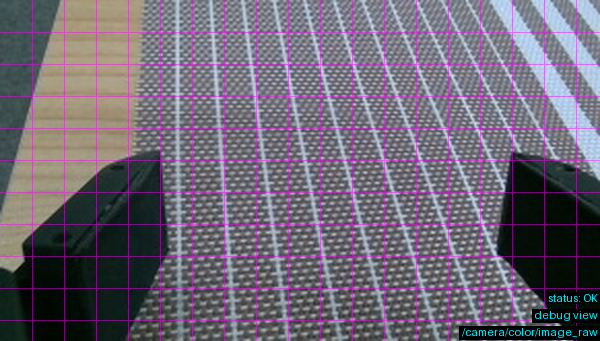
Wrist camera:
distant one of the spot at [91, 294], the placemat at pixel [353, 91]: the placemat at pixel [353, 91]
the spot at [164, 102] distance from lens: 14.3 centimetres
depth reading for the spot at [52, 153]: 12.8 centimetres
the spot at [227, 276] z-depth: 11.7 centimetres
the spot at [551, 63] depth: 18.5 centimetres
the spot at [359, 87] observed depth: 16.0 centimetres
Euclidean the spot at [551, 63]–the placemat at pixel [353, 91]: 9.1 centimetres
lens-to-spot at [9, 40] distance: 98.0 centimetres
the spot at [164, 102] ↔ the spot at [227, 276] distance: 6.1 centimetres
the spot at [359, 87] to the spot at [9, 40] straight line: 109.4 centimetres
